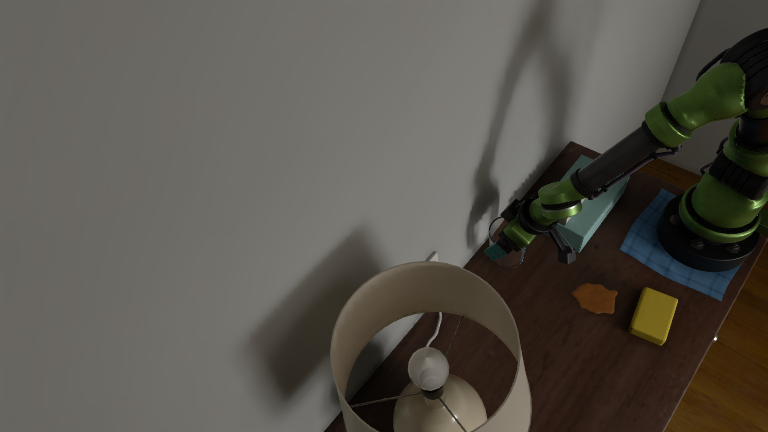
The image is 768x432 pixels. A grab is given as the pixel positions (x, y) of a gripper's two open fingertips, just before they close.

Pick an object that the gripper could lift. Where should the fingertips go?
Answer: [[628, 308], [674, 327]]

